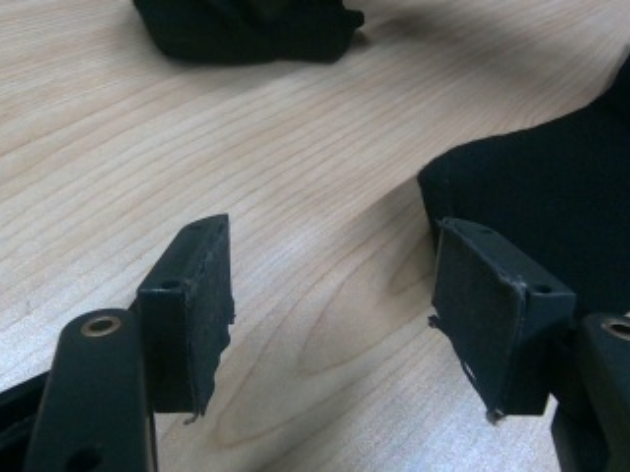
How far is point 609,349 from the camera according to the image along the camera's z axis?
6.3 centimetres

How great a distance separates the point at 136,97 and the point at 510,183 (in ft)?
0.503

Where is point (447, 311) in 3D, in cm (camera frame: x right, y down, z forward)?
(3.0, 1.7, 9.7)

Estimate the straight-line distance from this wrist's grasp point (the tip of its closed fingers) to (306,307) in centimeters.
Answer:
2.2

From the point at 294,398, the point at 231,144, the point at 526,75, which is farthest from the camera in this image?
the point at 526,75

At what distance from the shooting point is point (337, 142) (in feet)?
0.563

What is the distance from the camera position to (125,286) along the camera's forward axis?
0.120m

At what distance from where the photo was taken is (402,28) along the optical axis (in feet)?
0.768

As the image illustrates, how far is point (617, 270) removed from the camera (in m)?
0.162

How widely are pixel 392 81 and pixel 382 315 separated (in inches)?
4.81

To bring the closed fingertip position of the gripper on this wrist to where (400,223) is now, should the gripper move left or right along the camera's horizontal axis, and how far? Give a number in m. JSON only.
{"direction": "right", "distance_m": 0.026}

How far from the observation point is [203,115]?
16.6 cm

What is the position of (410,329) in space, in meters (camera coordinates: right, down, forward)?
(0.029, 0.028, 0.131)

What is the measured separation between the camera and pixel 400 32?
23.1 cm

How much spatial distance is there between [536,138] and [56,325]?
0.662 feet

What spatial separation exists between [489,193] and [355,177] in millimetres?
53

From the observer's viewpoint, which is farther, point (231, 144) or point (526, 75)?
point (526, 75)

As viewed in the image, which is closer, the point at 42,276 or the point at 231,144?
the point at 42,276

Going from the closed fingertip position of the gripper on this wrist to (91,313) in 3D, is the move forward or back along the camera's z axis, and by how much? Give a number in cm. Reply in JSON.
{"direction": "back", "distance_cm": 4.7}

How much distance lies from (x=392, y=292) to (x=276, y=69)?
4.55 inches

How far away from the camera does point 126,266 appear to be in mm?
123

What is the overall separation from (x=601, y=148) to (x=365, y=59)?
0.385 ft

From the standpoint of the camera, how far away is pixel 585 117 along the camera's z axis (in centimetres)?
21.6

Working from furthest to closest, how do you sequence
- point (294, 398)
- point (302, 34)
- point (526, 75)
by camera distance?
point (526, 75) → point (302, 34) → point (294, 398)

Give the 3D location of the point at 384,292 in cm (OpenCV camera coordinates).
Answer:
(2.2, 1.8, 13.6)

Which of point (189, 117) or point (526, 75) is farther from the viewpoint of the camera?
point (526, 75)

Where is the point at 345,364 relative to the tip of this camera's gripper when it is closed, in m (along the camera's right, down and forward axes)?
(0.004, 0.030, 0.007)
